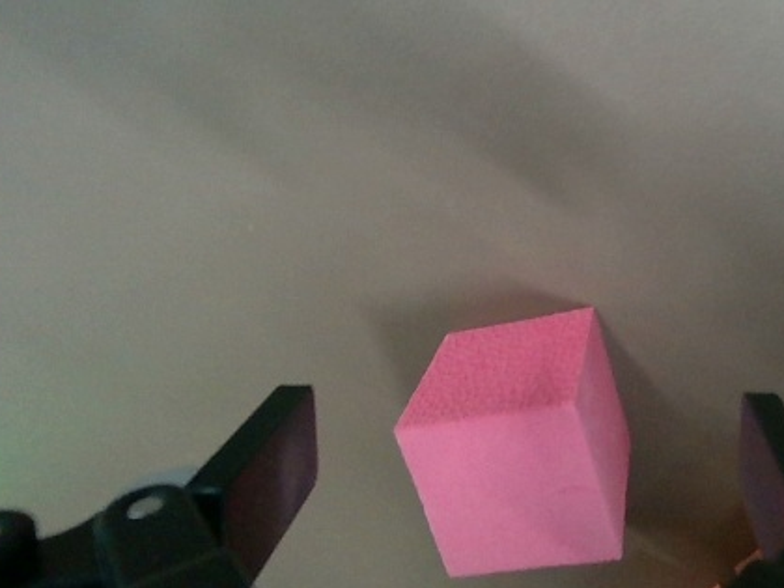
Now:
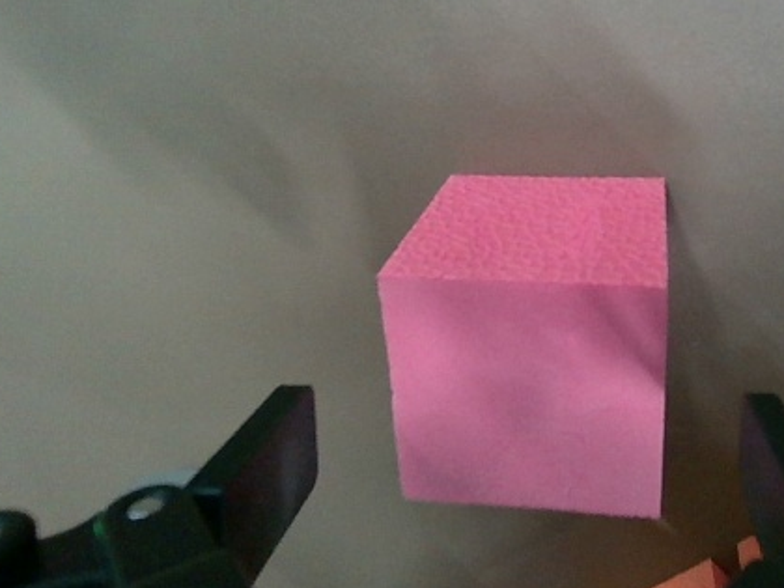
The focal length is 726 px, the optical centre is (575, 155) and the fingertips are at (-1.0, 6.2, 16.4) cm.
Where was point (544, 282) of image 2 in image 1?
[498, 415]
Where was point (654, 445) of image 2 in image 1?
[600, 511]
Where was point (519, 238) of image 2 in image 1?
[486, 381]
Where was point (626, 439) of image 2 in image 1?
[580, 511]
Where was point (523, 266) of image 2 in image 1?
[486, 404]
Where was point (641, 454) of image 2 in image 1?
[593, 520]
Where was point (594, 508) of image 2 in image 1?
[576, 560]
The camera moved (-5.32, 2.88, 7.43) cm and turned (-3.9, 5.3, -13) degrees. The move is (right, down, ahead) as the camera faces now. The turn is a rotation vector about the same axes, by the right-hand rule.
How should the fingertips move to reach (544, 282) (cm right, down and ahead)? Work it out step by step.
Same point in image 1: (498, 415)
Lens distortion: small
Corrected for the turn = (498, 415) rotated by (3.9, -5.3, 13) degrees = (381, 334)
Parallax in x = 381 − 544 = -163 px
Pixels from centre = 381 − 575 = -194 px
Depth = (focal length × move right − pixels from centre × move ahead) / parallax = (726 × (-5.32) − (-194) × 7.43) / (-163) = (-3862.32 − (-1441.42)) / (-163) = -2420.9 / (-163) = 14.9 cm
Right of the camera = (x − centre x) × depth / focal length = (544 − 575) × 14.9 / 726 = -0.6 cm
Down from the camera = (y − centre y) × depth / focal length = (282 − 155) × 14.9 / 726 = 2.6 cm
From the fingertips = (right, down, depth) − fingertips = (-0.6, 2.6, 14.9) − (-1.0, 6.2, 16.4) = (0.4, -3.6, -1.5) cm
Between the fingers? no
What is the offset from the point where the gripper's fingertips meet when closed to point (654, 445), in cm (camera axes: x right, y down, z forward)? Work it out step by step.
Same point in image 1: (600, 511)
Lens distortion: small
Corrected for the turn = (600, 511) rotated by (3.9, -5.3, 13) degrees = (460, 443)
Parallax in x = 460 − 654 = -194 px
Pixels from centre = 460 − 575 = -115 px
Depth = (focal length × move right − pixels from centre × move ahead) / parallax = (726 × (-5.32) − (-115) × 7.43) / (-194) = (-3862.32 − (-854.45)) / (-194) = -3007.87 / (-194) = 15.5 cm
Right of the camera = (x − centre x) × depth / focal length = (654 − 575) × 15.5 / 726 = 1.7 cm
Down from the camera = (y − centre y) × depth / focal length = (445 − 155) × 15.5 / 726 = 6.2 cm
From the fingertips = (right, down, depth) − fingertips = (1.7, 6.2, 15.5) − (-1.0, 6.2, 16.4) = (2.7, 0.0, -0.9) cm
Between the fingers? maybe
